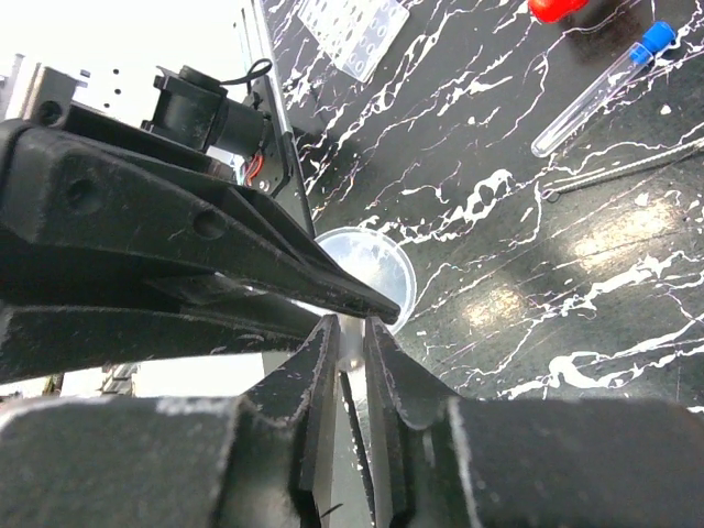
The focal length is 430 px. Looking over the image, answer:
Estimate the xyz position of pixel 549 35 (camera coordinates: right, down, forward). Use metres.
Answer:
(0.128, -0.155, 0.283)

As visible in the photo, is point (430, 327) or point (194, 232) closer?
point (194, 232)

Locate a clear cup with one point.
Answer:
(369, 275)

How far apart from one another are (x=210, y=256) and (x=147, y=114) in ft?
1.30

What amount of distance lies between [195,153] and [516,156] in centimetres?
21.2

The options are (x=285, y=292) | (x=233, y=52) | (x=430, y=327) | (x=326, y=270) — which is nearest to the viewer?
(x=285, y=292)

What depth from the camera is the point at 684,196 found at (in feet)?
0.70

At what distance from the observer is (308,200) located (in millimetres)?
471

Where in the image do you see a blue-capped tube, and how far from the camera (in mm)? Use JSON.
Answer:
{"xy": [607, 88], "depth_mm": 248}

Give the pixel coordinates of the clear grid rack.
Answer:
(352,28)

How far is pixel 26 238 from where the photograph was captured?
3.59 inches

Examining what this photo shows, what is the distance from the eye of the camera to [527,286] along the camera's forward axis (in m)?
0.27

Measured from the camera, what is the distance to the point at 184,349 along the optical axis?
132 millimetres

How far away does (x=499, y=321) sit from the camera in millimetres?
278

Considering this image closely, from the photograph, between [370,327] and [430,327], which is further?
[430,327]

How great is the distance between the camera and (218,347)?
13.8cm

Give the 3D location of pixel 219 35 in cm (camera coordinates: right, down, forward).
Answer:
(-24.1, -40.9, 75.0)

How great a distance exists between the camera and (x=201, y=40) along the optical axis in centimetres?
74.8

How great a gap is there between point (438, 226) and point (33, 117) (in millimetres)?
269

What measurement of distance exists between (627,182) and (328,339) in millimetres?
204
